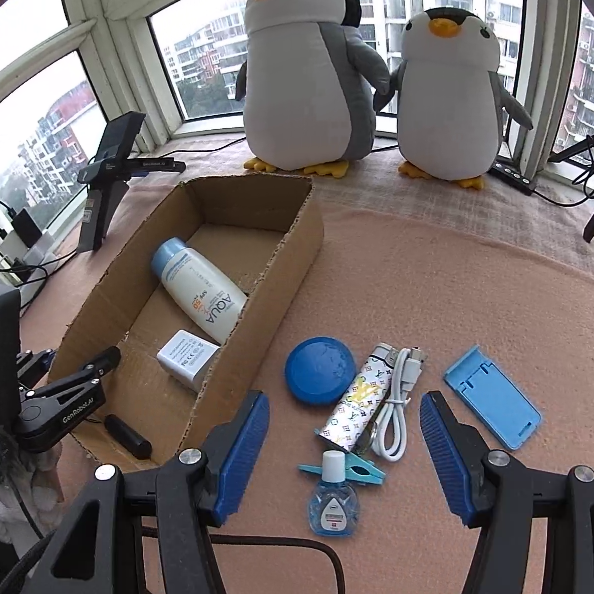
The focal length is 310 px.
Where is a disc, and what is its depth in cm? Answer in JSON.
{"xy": [320, 369], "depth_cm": 20.9}
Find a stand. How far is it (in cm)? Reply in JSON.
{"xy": [493, 397], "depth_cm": 19.4}
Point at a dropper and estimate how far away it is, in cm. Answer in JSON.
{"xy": [335, 505], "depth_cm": 15.5}
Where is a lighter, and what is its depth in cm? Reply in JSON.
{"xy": [360, 399], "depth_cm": 19.1}
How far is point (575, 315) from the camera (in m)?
0.223
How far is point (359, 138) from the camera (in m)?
0.325
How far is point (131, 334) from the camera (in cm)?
25.3
